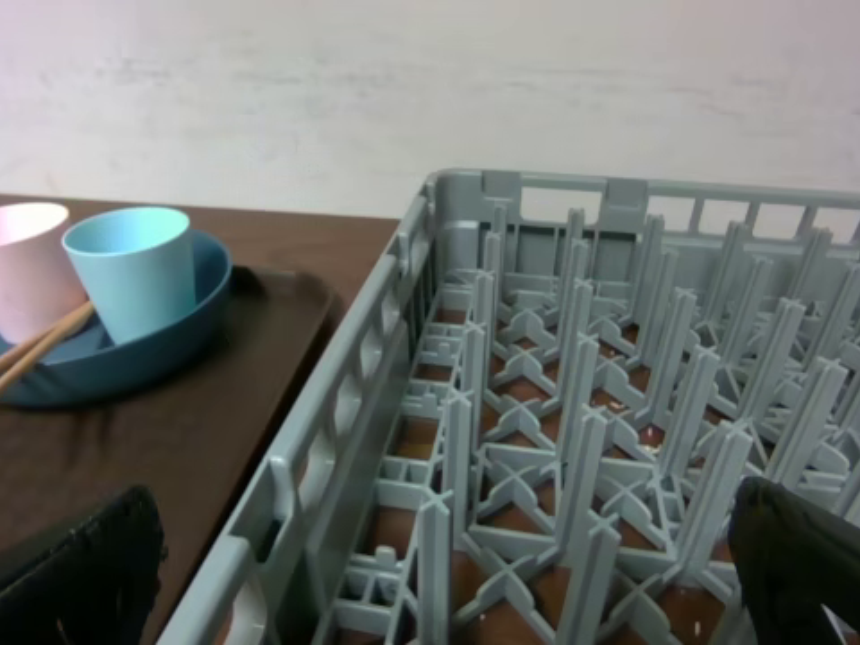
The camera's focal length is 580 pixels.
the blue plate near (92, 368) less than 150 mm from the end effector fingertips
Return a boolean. False
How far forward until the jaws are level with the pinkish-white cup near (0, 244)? 269 mm from the fingertips.
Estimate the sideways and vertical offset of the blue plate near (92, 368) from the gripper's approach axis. The gripper should go 197 mm left and 92 mm down.
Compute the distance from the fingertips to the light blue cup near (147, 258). Approximately 321 mm.
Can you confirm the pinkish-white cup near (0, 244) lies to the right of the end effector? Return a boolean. False
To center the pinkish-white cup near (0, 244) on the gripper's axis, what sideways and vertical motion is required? You'd move 268 mm left and 34 mm down.
